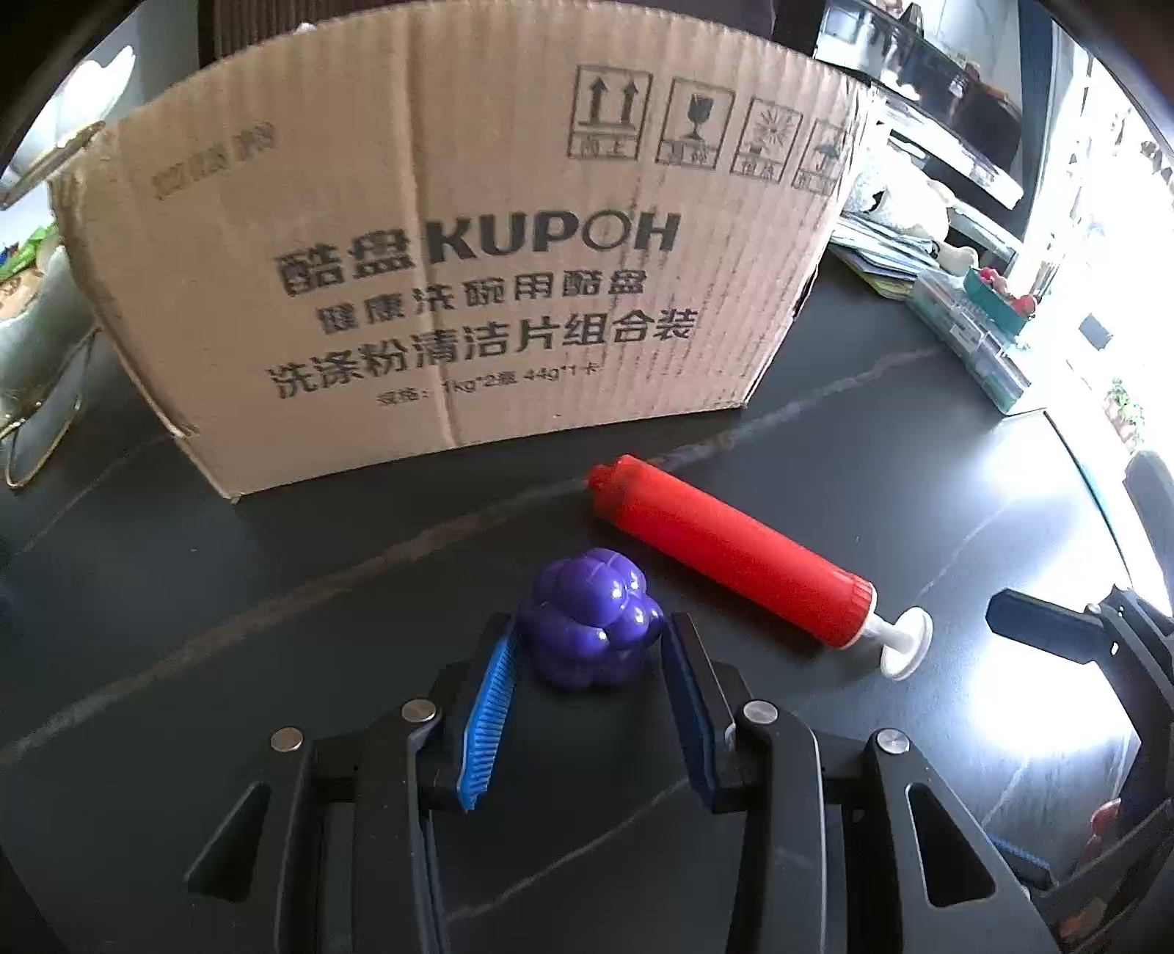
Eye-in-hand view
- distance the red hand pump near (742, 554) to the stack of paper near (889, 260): 371 millimeters
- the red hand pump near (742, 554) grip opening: 23 millimeters
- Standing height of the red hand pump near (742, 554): 25 millimeters
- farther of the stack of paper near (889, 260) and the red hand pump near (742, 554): The stack of paper
